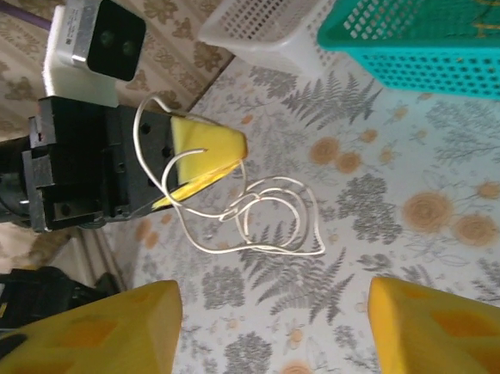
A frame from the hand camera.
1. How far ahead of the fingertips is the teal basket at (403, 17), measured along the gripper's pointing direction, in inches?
15.2 in
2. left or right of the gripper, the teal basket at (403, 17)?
right
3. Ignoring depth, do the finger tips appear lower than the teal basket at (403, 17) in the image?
yes
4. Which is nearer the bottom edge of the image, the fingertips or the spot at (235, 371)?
the spot at (235, 371)
